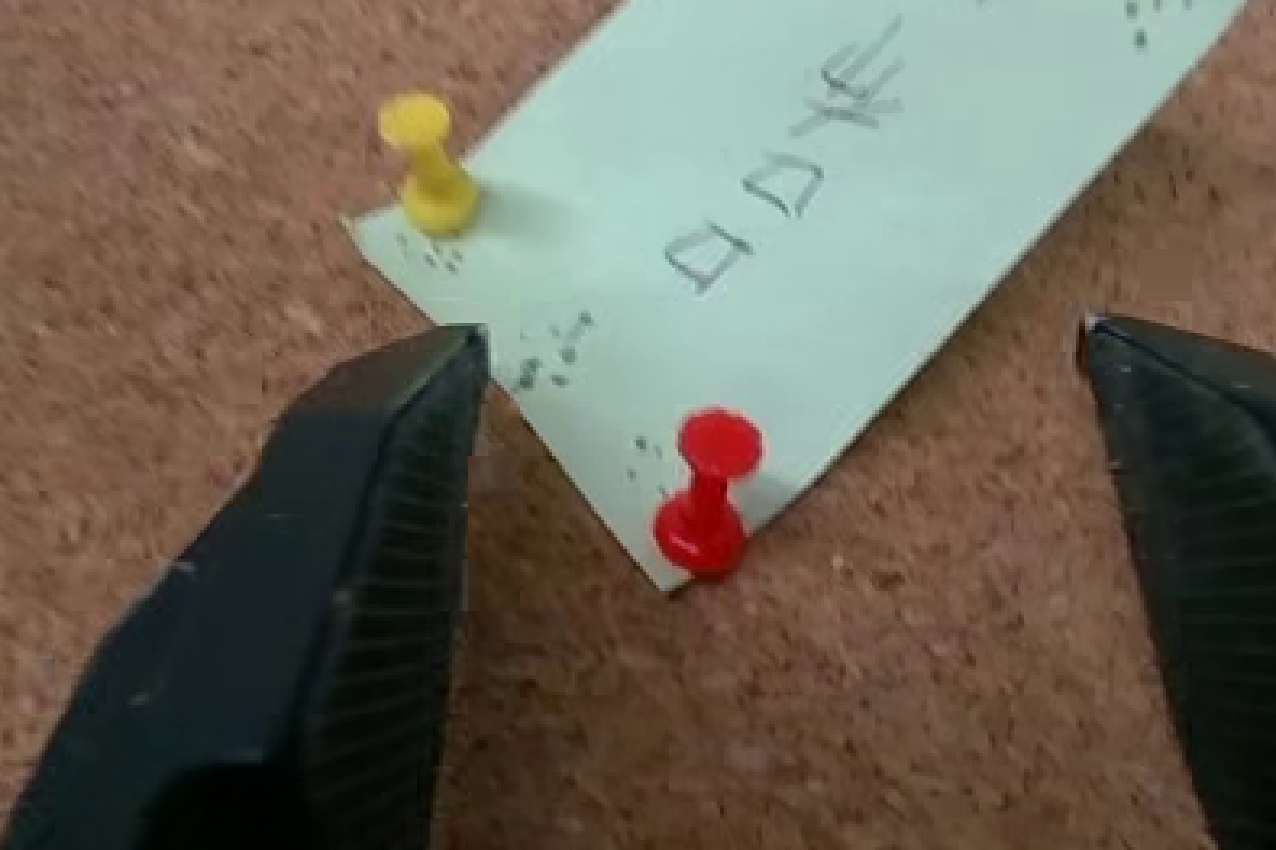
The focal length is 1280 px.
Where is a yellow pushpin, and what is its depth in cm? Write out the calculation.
Position in the image: (428, 163)
Edges: (404, 95), (452, 236)
Apparent size = sqrt((452 - 404)**2 + (236 - 95)**2) = 149 px
Actual size ~ 1.5 cm
Depth = focal length * actual size / apparent size = 1280 * 1.5 / 149 = 12.9 cm
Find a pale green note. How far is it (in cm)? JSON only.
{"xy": [822, 176], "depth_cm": 12.5}
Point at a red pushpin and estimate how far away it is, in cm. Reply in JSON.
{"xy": [705, 489], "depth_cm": 9.9}
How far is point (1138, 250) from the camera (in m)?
0.13
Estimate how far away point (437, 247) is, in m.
0.12
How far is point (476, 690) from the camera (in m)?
0.10
